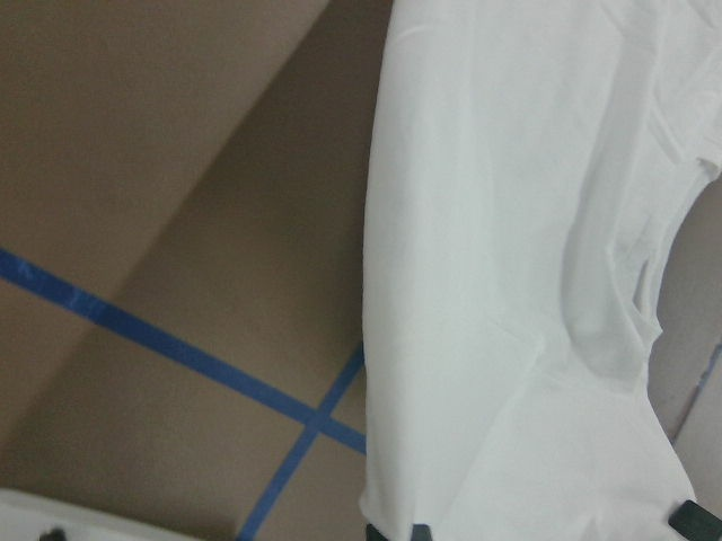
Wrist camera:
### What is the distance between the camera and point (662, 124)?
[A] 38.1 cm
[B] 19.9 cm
A

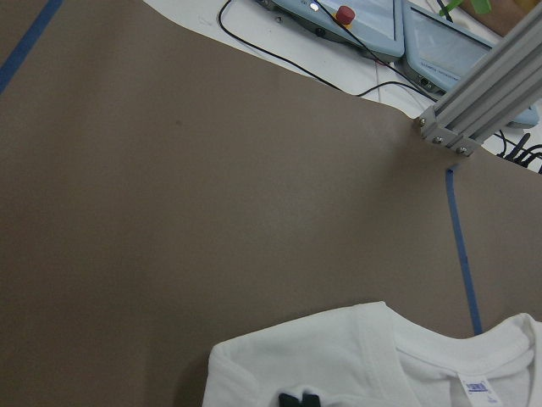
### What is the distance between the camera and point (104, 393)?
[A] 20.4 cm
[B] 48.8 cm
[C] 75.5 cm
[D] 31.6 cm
A

